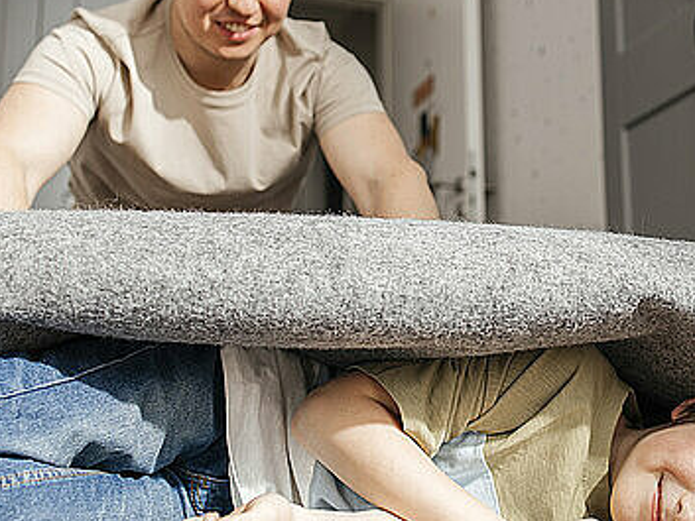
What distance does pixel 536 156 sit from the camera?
3.20 meters

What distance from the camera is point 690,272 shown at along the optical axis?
2.56 feet

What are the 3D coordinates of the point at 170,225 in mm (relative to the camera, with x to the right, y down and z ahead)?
(-122, -25, 741)

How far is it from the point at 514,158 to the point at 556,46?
38cm

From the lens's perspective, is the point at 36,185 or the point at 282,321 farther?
the point at 36,185

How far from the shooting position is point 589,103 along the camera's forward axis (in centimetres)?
294

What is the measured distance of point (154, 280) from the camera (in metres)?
0.71

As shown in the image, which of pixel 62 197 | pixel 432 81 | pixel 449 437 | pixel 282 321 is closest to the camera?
pixel 282 321

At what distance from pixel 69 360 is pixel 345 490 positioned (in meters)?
0.25

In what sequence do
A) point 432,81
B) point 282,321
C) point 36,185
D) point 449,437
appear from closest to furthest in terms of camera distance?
point 282,321 → point 449,437 → point 36,185 → point 432,81

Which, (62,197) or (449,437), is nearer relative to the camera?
(449,437)

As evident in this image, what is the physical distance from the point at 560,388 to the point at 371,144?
665 millimetres

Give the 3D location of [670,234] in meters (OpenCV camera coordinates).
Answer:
(0.76, -0.06, 2.48)

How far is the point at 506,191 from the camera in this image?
3.34 meters

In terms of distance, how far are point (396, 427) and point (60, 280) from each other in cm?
29

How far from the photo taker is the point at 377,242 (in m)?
0.75

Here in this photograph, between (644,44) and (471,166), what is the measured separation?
2.17 ft

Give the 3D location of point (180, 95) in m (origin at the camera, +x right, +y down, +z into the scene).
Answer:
(-0.24, -0.24, 1.53)

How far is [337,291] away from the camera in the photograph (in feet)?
2.37

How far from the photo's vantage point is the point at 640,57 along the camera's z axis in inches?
103

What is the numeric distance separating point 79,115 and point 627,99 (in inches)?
65.7

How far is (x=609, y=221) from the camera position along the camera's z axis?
2795 mm

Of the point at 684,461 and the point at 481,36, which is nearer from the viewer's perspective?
the point at 684,461
